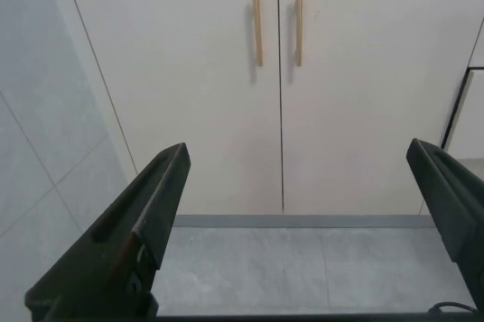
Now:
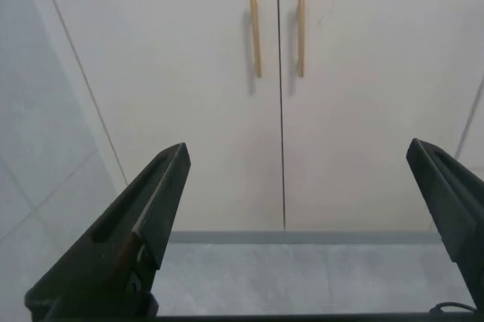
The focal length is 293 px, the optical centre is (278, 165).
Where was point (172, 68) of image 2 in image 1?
[180, 57]
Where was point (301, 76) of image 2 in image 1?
[299, 65]
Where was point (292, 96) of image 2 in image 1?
[290, 85]
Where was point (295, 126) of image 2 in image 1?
[294, 113]
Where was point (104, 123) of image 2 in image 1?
[115, 109]
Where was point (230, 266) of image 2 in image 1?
[232, 248]
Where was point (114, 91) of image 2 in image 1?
[125, 79]
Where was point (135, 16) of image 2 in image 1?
[147, 9]
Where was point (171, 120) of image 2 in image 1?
[177, 107]
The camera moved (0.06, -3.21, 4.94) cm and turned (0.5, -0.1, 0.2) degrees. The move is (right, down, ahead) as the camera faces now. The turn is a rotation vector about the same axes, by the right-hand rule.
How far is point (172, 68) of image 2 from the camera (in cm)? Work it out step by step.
Match in image 1: (180, 57)
Lens distortion: small
Corrected for the turn = (180, 57) rotated by (-0.5, 0.1, -0.2) degrees = (181, 60)
Disparity in x = 181 − 172 = 9 px, too small to triangulate
Depth by eye ≈ 59.6 cm
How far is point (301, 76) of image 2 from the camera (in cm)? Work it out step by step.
Match in image 1: (299, 65)
Lens distortion: small
Corrected for the turn = (299, 65) rotated by (-0.5, 0.1, -0.2) degrees = (299, 68)
Disparity in y = 68 − 76 = -8 px, too small to triangulate
Depth by eye ≈ 58.7 cm
